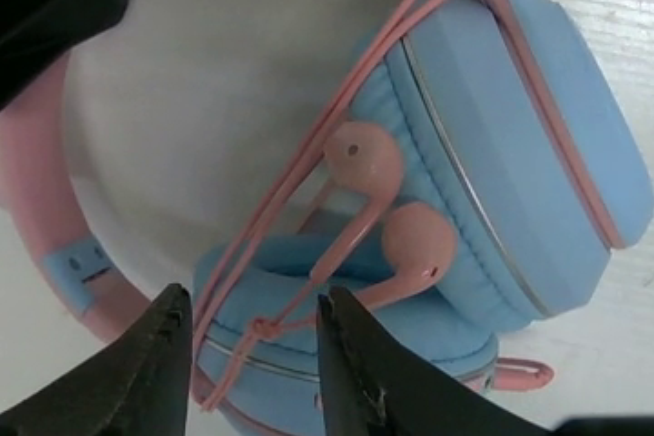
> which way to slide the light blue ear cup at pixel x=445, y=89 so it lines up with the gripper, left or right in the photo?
left
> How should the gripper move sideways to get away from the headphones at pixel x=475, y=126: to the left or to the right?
left
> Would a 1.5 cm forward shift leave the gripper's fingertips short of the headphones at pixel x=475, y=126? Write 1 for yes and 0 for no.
1
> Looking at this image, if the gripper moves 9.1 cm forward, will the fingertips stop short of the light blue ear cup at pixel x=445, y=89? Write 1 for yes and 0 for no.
0
